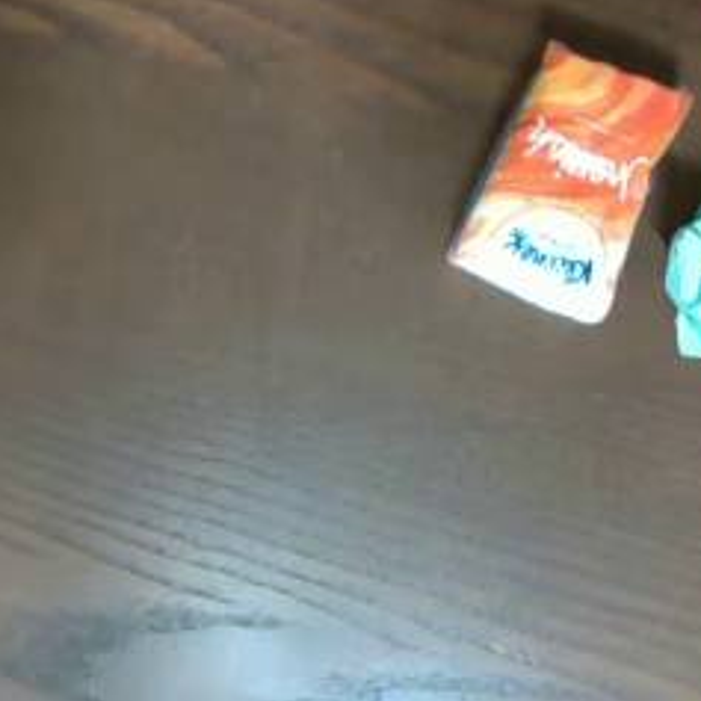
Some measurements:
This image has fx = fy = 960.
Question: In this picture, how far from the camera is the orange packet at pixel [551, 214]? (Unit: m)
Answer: 0.287 m.

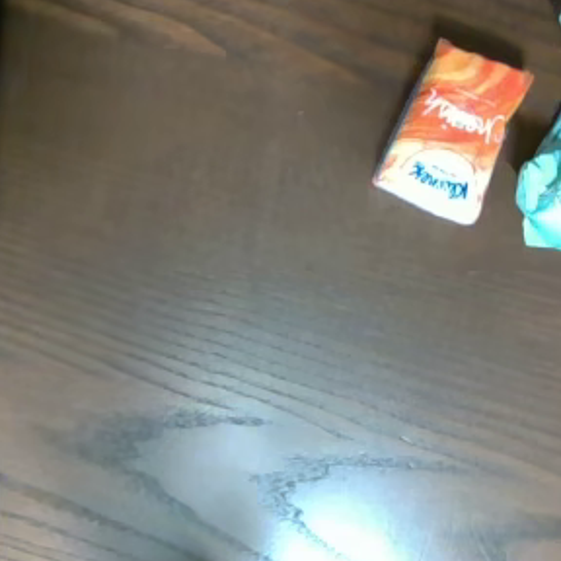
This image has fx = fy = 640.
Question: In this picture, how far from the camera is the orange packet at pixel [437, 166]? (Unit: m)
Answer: 0.288 m.

